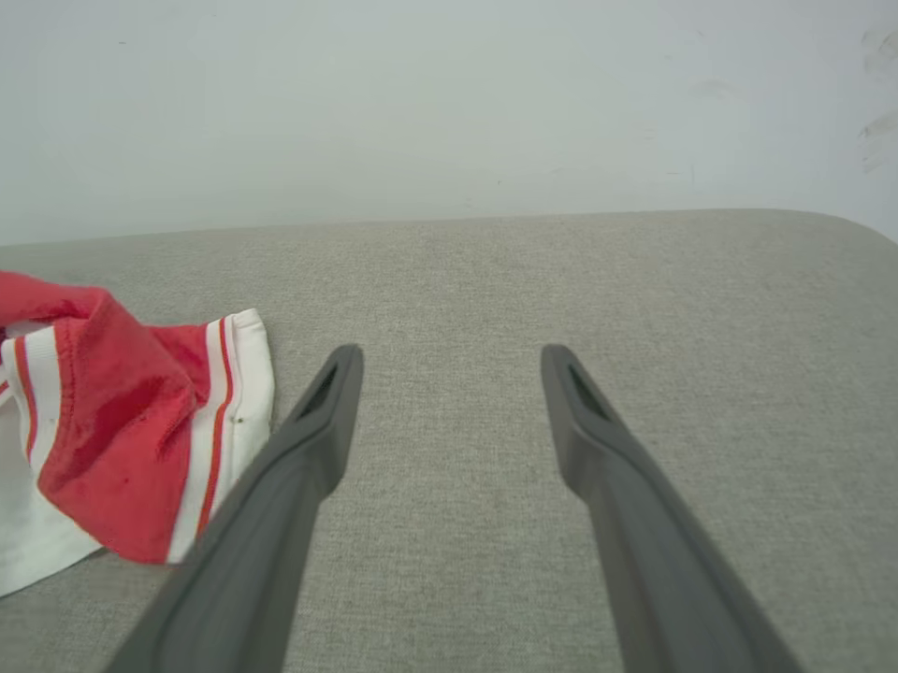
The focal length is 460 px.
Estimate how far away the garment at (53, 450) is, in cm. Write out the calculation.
Real size ≈ 13.2 cm
Edge pixels: (33, 582), (79, 287)
Size in the image = √((79 − 33)² + (582 − 287)²) = 299 px
Distance = focal length × real size ÷ size in the image = 460 × 13.2 ÷ 299 = 20.3 cm
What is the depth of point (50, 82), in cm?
51.8
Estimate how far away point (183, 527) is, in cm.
19.2
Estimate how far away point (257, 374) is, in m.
0.258
